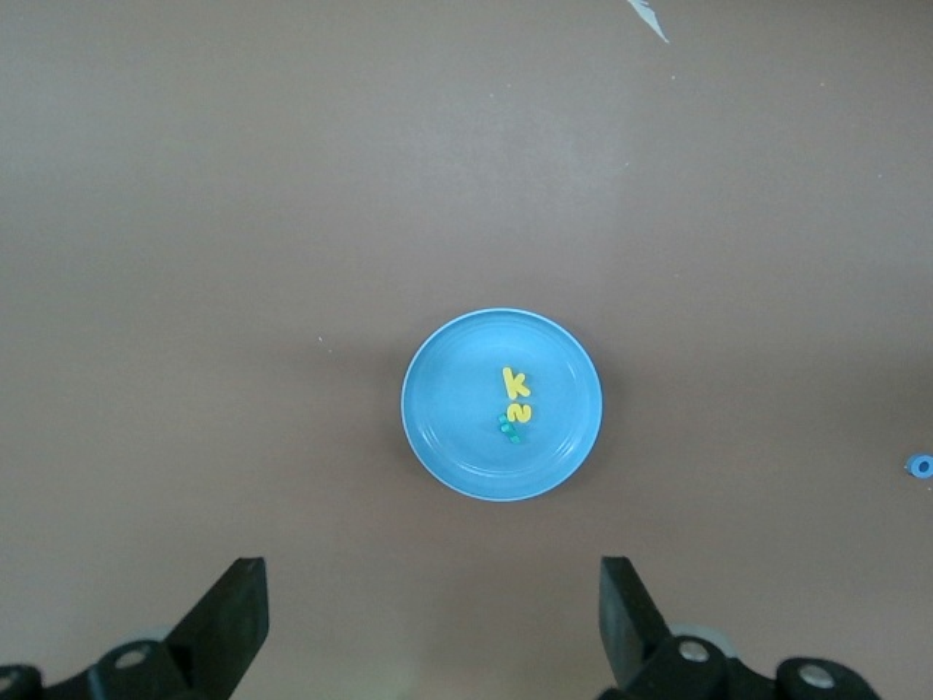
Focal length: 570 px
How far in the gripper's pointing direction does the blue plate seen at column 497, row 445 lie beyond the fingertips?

0.416 meters from the fingertips.

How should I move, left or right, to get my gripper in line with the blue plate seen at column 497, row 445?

I'm going with right.

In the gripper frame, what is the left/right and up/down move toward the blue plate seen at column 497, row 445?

Move the gripper 0.037 meters to the right and 0.067 meters down.

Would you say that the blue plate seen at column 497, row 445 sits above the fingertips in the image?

Yes.

